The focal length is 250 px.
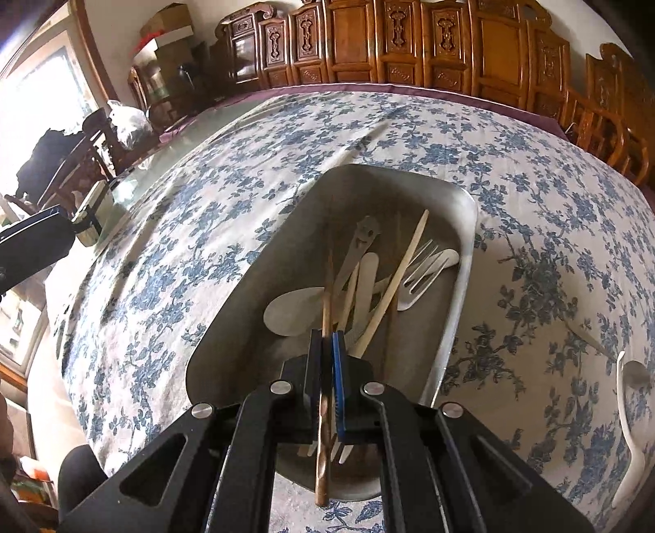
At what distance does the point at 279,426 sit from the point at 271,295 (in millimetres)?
111

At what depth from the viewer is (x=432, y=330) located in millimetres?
162

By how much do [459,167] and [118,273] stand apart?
470 millimetres

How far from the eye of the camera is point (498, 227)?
20.1cm

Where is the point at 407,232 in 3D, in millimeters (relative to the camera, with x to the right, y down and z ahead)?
(68, -37, 200)

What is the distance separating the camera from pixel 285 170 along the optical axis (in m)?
0.31

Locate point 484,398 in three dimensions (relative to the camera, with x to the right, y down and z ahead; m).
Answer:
(0.104, 0.080, 0.128)

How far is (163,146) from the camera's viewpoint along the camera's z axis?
0.58m

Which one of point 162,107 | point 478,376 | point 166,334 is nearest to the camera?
point 478,376

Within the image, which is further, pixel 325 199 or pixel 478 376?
pixel 325 199

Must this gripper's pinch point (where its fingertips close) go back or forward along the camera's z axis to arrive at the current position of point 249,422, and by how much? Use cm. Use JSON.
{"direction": "back", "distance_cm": 6.8}

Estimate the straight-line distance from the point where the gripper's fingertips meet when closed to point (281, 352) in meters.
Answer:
0.04

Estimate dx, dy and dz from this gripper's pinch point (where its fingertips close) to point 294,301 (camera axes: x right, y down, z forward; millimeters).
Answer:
(-22, -20, 39)

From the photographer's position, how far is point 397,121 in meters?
0.36

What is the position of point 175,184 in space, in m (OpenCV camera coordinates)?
(-0.261, -0.161, 0.362)

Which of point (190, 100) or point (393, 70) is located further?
point (190, 100)

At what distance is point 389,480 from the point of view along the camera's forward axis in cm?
4.4

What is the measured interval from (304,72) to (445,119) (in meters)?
1.12

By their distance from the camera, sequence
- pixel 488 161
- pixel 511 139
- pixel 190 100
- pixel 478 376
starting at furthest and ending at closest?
1. pixel 190 100
2. pixel 511 139
3. pixel 488 161
4. pixel 478 376

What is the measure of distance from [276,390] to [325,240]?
151 mm

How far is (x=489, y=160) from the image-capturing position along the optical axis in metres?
0.27

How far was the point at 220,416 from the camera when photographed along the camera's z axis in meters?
0.07

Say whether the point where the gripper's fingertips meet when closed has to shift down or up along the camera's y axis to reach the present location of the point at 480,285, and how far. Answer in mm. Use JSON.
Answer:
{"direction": "up", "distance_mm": 30}

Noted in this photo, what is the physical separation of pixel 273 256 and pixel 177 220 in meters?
0.23

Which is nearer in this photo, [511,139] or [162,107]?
[511,139]

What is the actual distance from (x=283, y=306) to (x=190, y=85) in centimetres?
171.8

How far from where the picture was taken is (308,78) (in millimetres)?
1050
